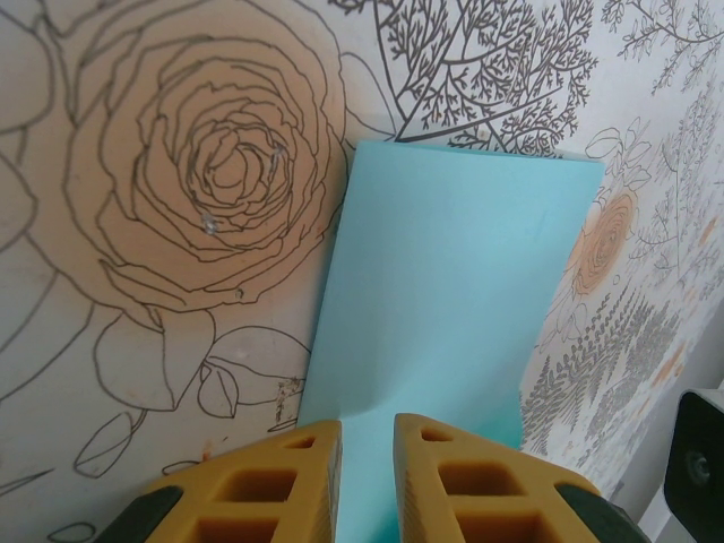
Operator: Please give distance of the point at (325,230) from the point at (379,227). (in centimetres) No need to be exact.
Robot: Roughly 1 cm.
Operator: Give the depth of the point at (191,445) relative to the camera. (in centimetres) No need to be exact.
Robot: Roughly 7 cm.
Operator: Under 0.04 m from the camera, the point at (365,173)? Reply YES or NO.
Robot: NO.
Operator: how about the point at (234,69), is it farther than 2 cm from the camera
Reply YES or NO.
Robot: YES.
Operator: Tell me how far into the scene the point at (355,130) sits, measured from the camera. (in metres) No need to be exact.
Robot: Roughly 0.07 m.
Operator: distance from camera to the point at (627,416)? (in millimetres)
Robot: Roughly 378 mm.
